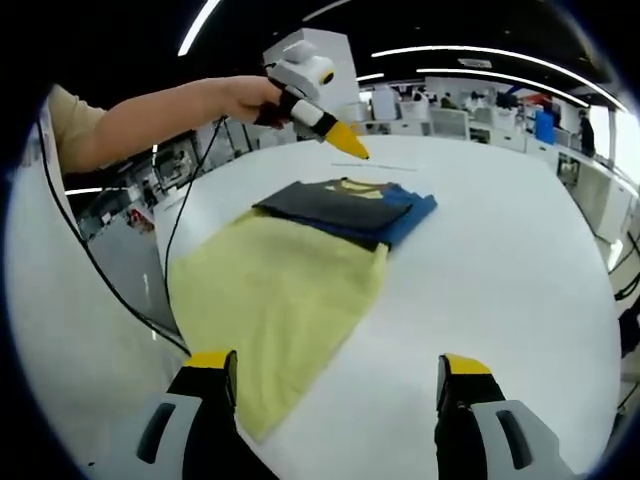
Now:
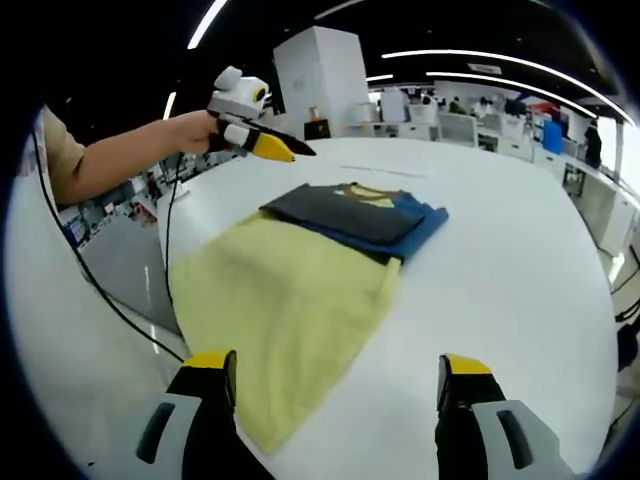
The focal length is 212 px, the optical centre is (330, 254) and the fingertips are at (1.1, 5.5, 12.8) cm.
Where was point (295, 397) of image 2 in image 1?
[286, 383]
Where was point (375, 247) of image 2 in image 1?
[363, 235]
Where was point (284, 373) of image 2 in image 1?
[276, 360]
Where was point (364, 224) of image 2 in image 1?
[353, 215]
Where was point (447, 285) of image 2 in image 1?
[436, 269]
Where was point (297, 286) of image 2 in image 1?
[288, 278]
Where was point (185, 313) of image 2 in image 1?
[183, 313]
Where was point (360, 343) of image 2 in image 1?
[348, 328]
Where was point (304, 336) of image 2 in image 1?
[294, 324]
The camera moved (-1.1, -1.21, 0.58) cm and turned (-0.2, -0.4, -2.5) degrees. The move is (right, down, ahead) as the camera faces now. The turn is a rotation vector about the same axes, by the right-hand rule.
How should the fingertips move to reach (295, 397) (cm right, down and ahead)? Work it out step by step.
Match in image 1: (286, 383)
Lens distortion: too large to triangulate
Estimated depth ≈ 13.8 cm
Right of the camera ≈ -2.8 cm
Down from the camera ≈ 11.2 cm
Offset = (right, down, depth) − fingertips = (-2.8, 11.2, 13.8) − (1.1, 5.5, 12.8) = (-3.9, 5.7, 1.0) cm
Is that point where the fingertips would close? no
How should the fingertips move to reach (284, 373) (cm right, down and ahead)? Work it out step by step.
Match in image 1: (276, 360)
Lens distortion: too large to triangulate
Estimated depth ≈ 15.7 cm
Right of the camera ≈ -3.9 cm
Down from the camera ≈ 10.1 cm
Offset = (right, down, depth) − fingertips = (-3.9, 10.1, 15.7) − (1.1, 5.5, 12.8) = (-5.0, 4.6, 2.9) cm
Is that point where the fingertips would close? no
